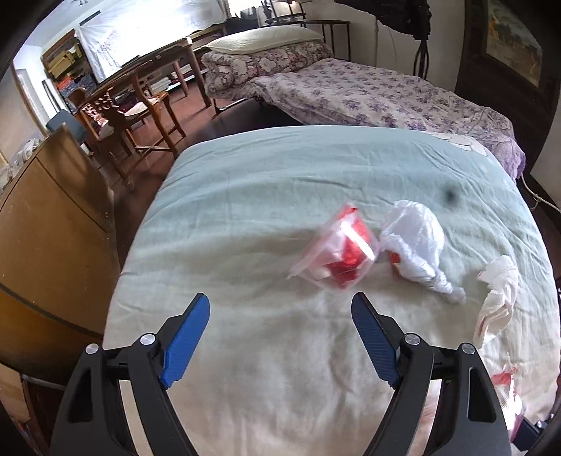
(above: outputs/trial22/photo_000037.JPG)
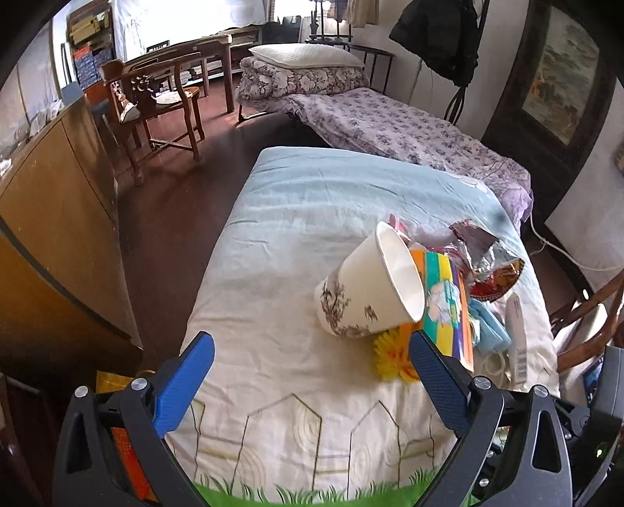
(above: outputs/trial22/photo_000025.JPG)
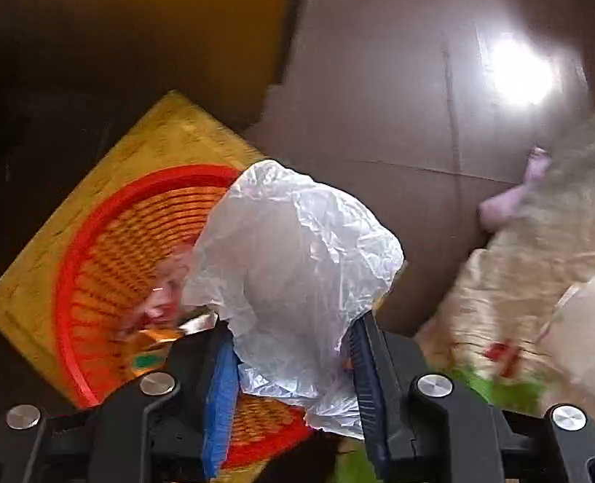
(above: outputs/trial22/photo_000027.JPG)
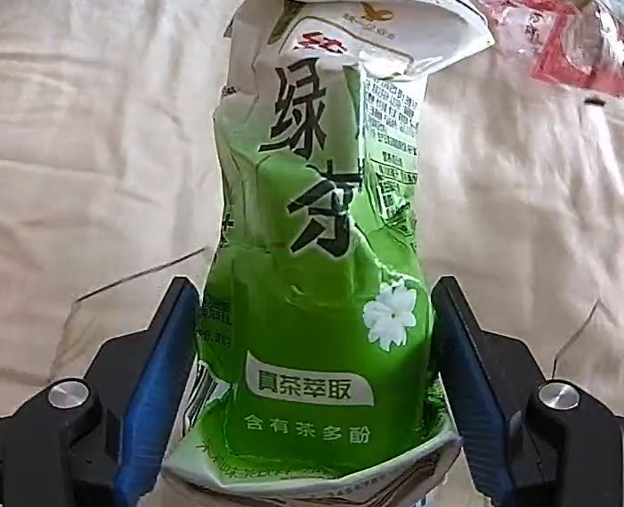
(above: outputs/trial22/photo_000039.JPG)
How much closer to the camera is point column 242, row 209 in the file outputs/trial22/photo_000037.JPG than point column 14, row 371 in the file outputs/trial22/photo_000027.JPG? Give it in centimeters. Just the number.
38
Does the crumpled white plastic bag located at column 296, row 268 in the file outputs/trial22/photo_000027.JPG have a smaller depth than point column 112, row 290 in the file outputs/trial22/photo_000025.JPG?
yes
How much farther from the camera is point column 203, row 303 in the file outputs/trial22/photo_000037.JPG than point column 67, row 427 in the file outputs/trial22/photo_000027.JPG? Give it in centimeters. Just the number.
3
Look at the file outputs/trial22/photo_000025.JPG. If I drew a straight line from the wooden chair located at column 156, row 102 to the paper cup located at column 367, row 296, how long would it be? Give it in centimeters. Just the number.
130
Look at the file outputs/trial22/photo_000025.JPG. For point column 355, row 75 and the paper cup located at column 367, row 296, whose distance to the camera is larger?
point column 355, row 75
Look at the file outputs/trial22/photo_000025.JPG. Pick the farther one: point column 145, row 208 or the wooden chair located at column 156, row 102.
point column 145, row 208
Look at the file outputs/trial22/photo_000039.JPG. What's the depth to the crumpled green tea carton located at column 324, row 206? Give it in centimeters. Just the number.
9
